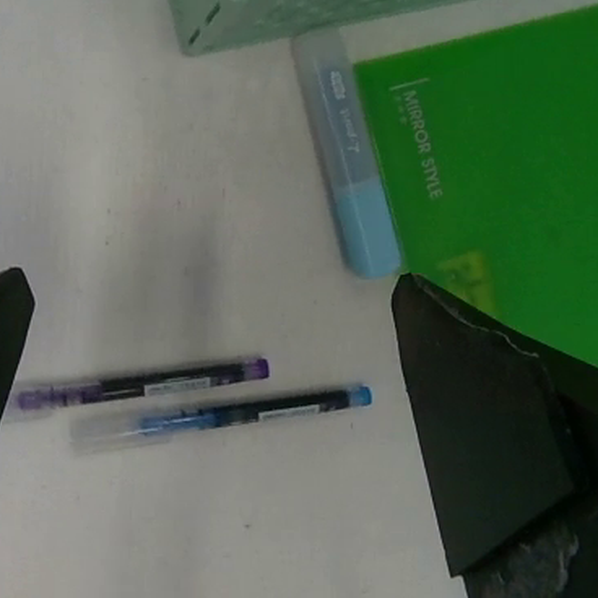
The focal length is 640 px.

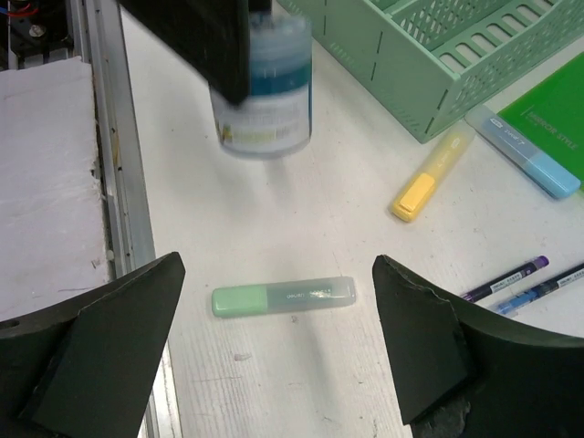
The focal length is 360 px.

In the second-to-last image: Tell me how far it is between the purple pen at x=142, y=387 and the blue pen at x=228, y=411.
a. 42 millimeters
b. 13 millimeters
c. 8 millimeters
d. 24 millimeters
a
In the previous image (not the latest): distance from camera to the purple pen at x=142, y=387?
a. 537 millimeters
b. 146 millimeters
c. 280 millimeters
c
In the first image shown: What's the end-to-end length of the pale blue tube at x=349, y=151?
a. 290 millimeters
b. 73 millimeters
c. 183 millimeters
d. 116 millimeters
d
